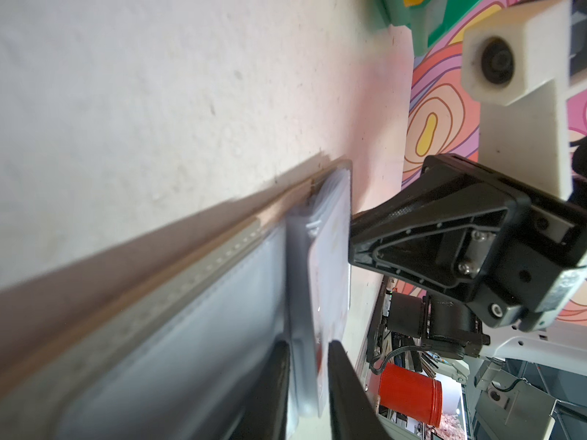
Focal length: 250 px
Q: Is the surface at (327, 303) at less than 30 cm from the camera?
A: yes
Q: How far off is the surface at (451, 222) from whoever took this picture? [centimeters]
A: 12.3 cm, roughly.
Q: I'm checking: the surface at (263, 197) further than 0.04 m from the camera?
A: yes
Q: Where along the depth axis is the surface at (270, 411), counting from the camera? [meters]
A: About 0.064 m.
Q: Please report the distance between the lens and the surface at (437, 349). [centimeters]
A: Looks like 35.3 cm.
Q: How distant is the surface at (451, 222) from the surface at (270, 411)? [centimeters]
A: 11.5 cm
